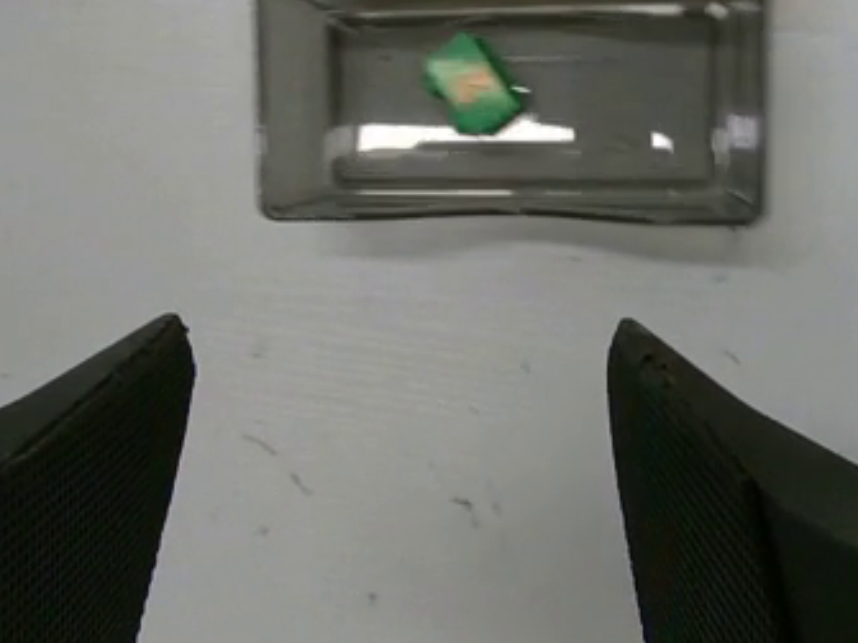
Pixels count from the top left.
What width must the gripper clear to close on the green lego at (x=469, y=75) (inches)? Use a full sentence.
Edge to edge, the green lego at (x=469, y=75) spans 0.9 in.
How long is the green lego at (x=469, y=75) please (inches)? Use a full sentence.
Measured along its longest side, the green lego at (x=469, y=75) is about 1.4 in.
